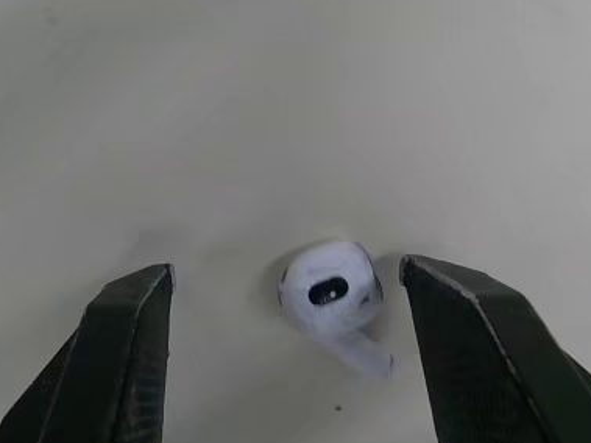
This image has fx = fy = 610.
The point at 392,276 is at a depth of 4.2 in.
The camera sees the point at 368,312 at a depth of 4.2 in.
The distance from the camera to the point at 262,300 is 4.2 in.
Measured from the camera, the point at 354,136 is 3.9 in away.
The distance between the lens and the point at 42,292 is 4.2 in.
